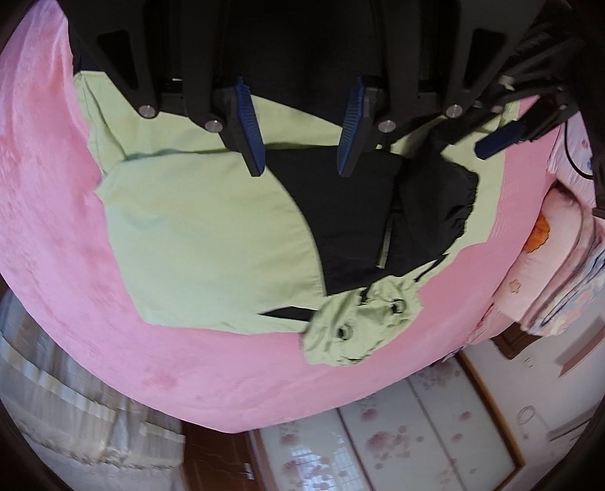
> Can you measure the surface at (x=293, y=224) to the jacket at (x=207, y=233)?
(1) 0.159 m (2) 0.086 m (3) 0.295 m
(2) 0.086 m
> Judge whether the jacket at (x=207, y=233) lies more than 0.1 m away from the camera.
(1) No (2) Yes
(2) Yes
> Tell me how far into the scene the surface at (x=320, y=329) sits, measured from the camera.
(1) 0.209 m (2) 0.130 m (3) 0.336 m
(3) 0.336 m
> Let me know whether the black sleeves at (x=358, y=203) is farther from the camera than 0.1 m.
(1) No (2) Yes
(2) Yes
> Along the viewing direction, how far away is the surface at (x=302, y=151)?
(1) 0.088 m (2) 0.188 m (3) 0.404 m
(2) 0.188 m
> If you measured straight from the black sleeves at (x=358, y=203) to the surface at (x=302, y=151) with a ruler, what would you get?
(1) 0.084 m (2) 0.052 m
(1) 0.084 m
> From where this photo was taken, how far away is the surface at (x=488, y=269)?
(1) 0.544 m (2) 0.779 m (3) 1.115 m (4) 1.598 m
(1) 0.544 m
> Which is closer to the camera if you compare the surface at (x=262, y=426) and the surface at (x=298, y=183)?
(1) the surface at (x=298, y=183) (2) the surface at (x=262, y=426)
(1) the surface at (x=298, y=183)
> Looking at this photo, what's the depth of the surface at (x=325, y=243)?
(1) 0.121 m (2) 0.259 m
(2) 0.259 m
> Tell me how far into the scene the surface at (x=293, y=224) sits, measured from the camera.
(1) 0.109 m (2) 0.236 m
(2) 0.236 m
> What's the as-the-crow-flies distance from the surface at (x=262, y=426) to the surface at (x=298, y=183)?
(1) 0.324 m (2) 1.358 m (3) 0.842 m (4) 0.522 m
(2) 1.358 m
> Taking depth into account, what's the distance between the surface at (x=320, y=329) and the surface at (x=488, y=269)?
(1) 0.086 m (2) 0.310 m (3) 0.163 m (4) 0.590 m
(4) 0.590 m
